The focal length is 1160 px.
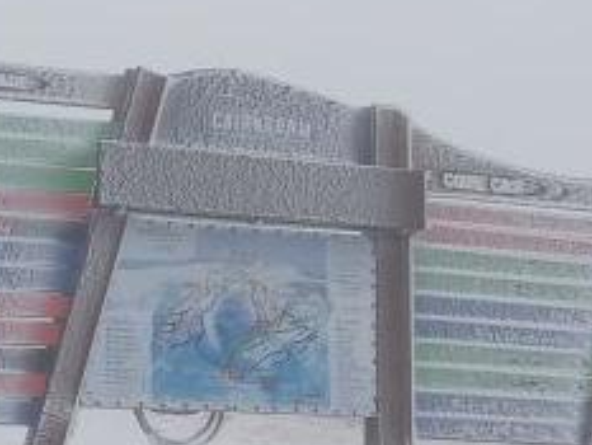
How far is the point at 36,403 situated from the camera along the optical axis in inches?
245

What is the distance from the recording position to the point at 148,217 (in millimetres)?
6599

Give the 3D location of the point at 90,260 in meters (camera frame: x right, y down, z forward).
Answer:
(-1.15, 0.21, 6.38)

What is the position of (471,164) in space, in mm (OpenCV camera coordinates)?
(1124, -371, 7666)

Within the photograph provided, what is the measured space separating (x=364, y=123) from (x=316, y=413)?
1818 mm

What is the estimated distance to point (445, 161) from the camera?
24.9 feet

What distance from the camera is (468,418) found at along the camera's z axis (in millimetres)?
7616

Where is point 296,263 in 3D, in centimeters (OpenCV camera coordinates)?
(-1, 25, 707)

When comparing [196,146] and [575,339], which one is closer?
[196,146]

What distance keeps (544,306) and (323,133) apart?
2034mm

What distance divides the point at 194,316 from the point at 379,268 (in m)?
1.29

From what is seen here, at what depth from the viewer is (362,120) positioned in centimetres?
730

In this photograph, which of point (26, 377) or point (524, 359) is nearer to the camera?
point (26, 377)

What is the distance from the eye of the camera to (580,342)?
809 centimetres

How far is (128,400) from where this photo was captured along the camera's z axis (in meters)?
6.47

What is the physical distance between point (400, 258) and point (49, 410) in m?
2.44

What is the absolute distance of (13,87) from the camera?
20.4ft

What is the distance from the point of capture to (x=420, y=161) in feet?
24.6

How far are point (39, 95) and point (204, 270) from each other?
140 centimetres

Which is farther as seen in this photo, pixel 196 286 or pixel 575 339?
pixel 575 339

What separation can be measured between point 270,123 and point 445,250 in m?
1.50
